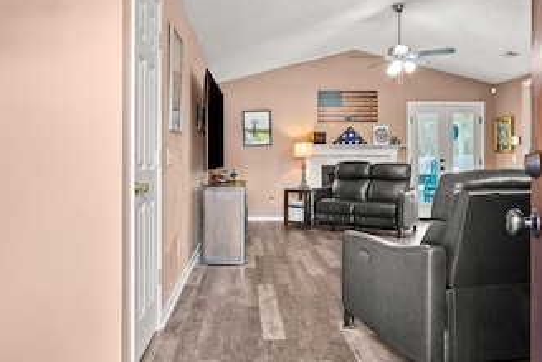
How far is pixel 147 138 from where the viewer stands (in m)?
2.68

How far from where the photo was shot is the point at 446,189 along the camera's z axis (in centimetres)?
229

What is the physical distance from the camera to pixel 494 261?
2221 millimetres

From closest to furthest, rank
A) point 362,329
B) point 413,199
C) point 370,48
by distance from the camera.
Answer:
point 362,329
point 413,199
point 370,48

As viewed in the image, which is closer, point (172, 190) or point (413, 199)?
point (172, 190)

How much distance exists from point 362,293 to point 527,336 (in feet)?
2.50

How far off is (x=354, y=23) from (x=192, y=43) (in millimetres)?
2714

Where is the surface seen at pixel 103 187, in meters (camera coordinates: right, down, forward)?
(-0.69, 0.02, 2.07)

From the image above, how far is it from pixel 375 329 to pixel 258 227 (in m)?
5.11

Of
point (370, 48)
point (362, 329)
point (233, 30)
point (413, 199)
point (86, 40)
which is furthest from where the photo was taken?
point (370, 48)

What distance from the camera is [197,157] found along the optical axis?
197 inches

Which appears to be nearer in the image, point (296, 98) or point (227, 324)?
point (227, 324)

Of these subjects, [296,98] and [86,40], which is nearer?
[86,40]

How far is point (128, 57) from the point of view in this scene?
7.00ft

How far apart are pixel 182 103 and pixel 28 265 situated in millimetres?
2048

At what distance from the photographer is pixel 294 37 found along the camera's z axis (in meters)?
6.20

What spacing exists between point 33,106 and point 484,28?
233 inches

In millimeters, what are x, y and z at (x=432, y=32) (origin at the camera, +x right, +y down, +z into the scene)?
(2190, -2045, 7040)

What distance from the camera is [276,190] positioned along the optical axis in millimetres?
8473

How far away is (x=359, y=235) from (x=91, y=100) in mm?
1529

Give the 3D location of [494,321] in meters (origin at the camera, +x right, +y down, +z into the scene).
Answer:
(0.95, 0.59, 2.25)

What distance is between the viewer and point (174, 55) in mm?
3383

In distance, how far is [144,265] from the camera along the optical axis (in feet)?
8.47
